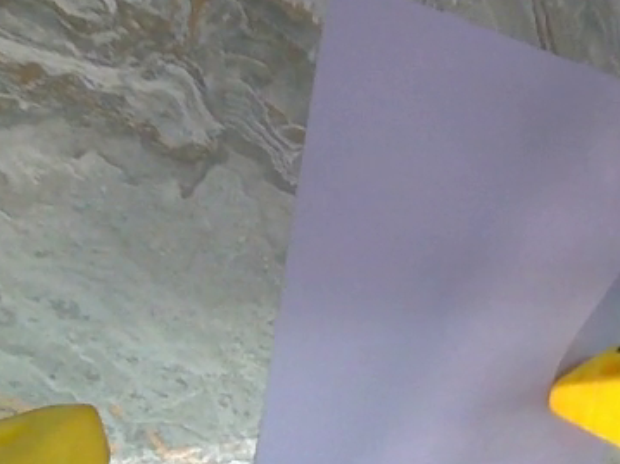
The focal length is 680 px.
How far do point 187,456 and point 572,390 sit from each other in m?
0.171

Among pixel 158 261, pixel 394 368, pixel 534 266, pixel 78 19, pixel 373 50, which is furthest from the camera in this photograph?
pixel 534 266

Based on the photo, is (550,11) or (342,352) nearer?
(342,352)

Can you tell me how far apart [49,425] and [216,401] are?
130 mm

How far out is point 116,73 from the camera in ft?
0.606

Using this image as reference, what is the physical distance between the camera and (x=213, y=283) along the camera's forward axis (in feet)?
0.685

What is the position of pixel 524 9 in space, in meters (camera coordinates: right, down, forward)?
(0.086, -0.089, 0.258)

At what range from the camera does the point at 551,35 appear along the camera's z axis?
0.269 meters

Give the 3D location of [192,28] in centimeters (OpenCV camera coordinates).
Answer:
(-3.3, -5.8, 19.3)

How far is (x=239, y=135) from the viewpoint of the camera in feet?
0.673

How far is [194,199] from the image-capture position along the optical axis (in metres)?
0.202

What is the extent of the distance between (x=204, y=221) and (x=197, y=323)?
0.100 feet

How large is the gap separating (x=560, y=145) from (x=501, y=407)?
0.378 ft

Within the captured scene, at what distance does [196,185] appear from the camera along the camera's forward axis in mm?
201

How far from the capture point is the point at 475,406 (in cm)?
27.7

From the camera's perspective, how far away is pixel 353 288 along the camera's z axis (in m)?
0.236

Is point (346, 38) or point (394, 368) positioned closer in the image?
point (346, 38)

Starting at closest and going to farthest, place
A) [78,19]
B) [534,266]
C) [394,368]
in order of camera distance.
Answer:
[78,19], [394,368], [534,266]

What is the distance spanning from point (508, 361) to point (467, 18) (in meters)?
0.143

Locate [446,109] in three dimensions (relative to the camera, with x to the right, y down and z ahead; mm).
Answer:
(51, -45, 245)

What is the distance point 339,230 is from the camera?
22.9 cm

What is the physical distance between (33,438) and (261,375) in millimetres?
140

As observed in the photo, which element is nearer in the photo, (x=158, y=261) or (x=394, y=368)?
(x=158, y=261)
